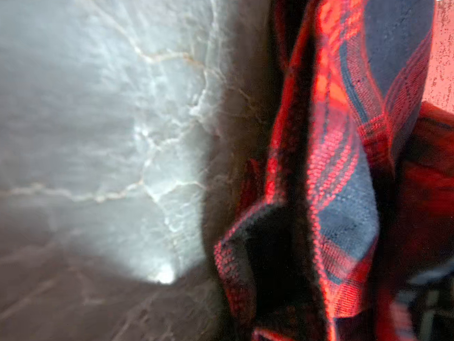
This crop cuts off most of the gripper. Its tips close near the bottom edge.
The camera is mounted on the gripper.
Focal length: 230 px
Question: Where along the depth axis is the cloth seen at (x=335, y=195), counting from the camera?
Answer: around 71 millimeters

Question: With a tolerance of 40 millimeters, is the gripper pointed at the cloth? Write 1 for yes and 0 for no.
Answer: 0

